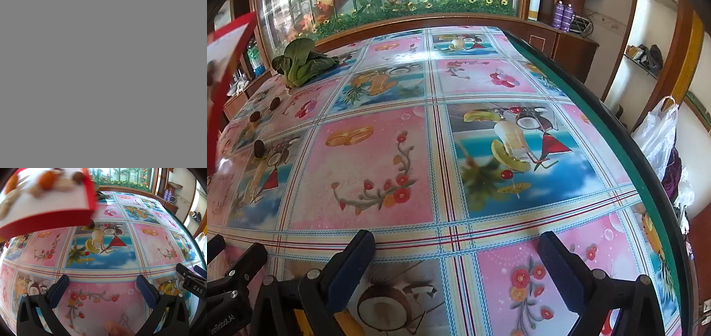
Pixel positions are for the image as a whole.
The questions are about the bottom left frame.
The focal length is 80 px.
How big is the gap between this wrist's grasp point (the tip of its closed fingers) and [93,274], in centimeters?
2.0

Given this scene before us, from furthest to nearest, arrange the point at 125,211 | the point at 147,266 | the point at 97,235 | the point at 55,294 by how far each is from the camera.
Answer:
1. the point at 125,211
2. the point at 97,235
3. the point at 147,266
4. the point at 55,294

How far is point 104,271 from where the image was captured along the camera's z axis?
119 mm

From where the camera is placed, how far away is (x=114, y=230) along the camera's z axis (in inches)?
6.86

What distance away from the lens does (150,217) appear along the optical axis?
23.2cm

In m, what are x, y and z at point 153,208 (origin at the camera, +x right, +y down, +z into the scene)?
(0.269, -0.236, 0.306)

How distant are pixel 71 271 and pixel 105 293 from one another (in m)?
0.063

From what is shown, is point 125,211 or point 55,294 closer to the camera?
point 55,294

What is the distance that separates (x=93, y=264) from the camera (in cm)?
12.6

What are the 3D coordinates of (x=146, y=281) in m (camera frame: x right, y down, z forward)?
(0.054, 0.035, 0.085)

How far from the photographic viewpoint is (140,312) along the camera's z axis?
79 millimetres

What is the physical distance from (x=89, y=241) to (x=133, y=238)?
0.300 feet

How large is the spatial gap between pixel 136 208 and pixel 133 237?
0.648ft

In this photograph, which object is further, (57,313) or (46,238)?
(46,238)

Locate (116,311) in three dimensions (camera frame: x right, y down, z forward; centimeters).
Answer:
(1.8, 7.7, 8.3)

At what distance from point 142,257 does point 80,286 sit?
0.380ft

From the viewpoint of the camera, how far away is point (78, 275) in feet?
0.374

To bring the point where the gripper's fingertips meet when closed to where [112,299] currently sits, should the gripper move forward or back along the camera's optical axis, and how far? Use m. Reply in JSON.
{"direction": "back", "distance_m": 0.037}

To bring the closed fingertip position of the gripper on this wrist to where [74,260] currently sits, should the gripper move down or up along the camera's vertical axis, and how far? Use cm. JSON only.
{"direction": "up", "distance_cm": 2.2}

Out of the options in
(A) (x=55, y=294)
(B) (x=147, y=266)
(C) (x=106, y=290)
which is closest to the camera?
(A) (x=55, y=294)

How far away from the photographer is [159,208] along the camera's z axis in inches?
12.60

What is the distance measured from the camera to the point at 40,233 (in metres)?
0.179

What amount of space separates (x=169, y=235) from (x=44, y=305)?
12.10 inches

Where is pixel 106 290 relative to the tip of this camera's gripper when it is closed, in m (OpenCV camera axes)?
(0.005, 0.017, -0.029)

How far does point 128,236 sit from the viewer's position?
0.164 meters

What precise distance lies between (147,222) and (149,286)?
0.205 m

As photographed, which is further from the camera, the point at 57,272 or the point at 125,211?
the point at 125,211
